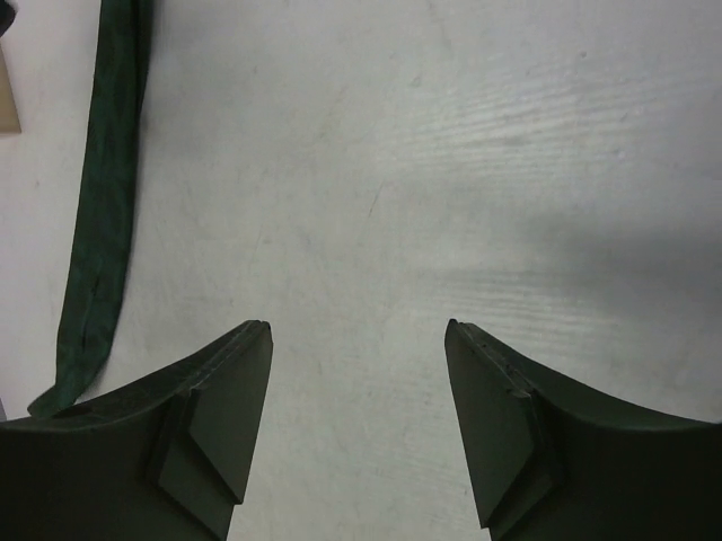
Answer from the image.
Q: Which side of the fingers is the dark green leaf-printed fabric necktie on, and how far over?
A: left 7.7 in
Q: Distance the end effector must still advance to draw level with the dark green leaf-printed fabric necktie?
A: around 7.1 in
